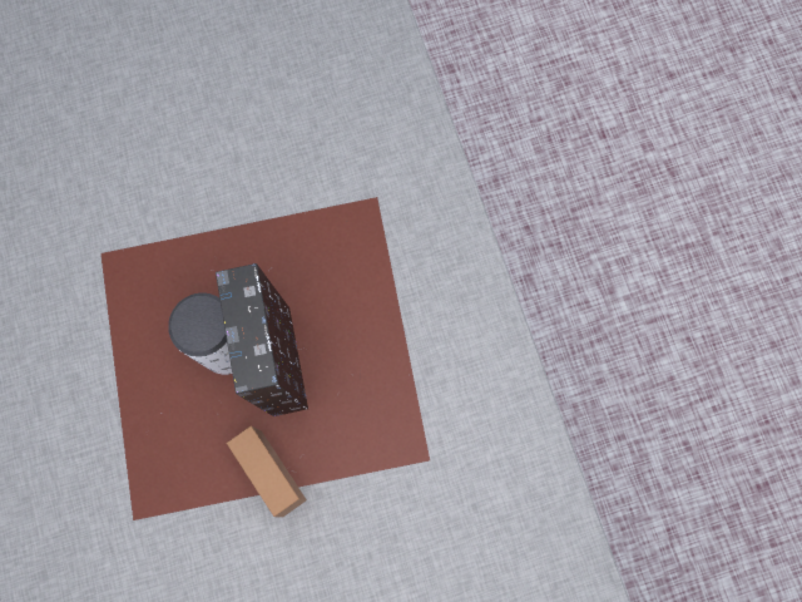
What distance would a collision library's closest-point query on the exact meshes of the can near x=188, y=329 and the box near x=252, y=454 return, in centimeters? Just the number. 7
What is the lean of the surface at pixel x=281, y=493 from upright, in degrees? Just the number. 90
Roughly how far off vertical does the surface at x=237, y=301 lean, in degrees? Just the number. 90
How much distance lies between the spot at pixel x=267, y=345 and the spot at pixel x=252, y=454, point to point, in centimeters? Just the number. 16
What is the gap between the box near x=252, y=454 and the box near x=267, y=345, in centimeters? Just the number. 2
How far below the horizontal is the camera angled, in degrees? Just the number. 76
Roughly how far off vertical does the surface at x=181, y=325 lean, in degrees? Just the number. 90
